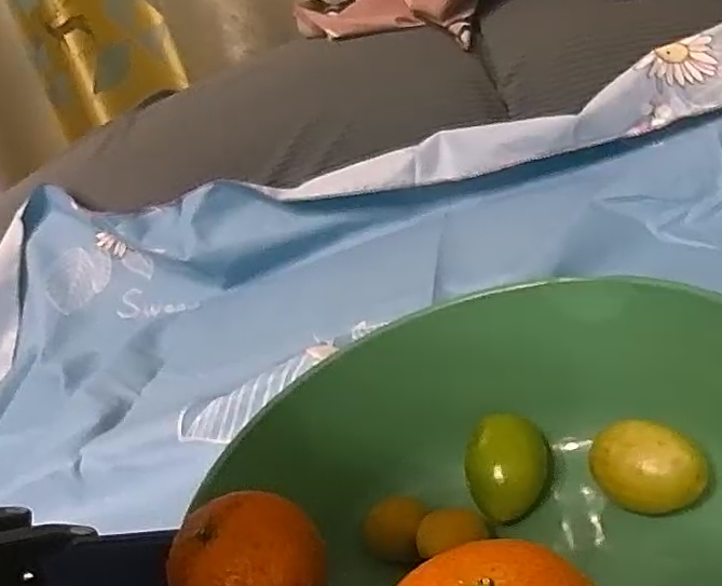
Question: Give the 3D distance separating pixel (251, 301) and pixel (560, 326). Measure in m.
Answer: ~0.38 metres

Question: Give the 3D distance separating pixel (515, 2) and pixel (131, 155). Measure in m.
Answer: ~0.41 metres

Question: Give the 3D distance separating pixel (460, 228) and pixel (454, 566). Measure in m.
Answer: ~0.45 metres

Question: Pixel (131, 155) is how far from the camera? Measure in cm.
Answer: ~68 centimetres

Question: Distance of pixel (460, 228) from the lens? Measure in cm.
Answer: ~53 centimetres

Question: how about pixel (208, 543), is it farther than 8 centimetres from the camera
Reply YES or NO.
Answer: YES

